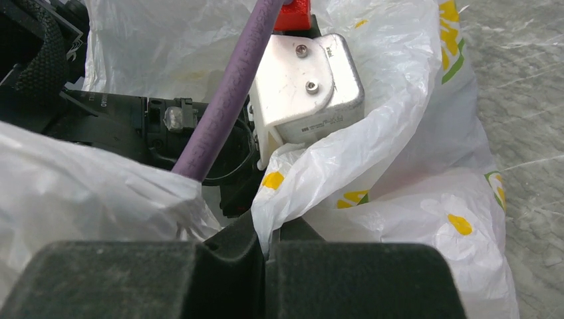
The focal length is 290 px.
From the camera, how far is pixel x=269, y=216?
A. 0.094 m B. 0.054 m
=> A.
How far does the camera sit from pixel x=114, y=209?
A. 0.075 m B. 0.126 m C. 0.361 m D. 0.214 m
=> A.
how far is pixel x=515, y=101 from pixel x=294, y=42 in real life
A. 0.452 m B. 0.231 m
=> B.
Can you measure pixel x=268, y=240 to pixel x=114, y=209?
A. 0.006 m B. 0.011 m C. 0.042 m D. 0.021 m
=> C.
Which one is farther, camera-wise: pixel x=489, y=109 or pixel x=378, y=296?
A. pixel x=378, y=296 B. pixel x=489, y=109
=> B.
